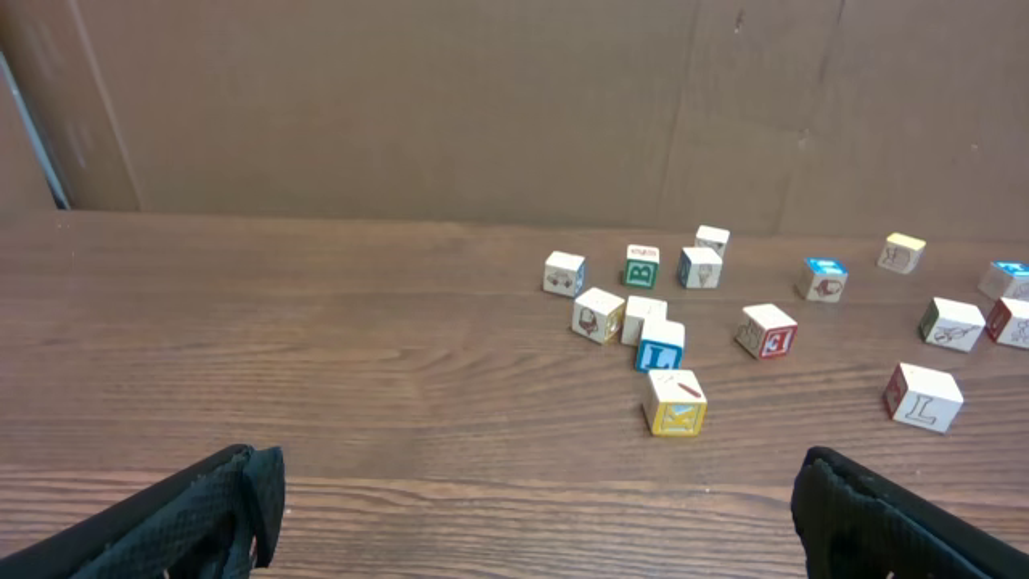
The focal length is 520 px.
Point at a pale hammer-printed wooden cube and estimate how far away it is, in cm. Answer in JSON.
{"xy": [923, 399], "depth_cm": 33.8}
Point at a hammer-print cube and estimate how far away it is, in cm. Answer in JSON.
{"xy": [598, 311], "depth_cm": 40.7}
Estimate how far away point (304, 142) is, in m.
0.603
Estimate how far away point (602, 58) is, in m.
0.541
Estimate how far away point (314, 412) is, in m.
0.341
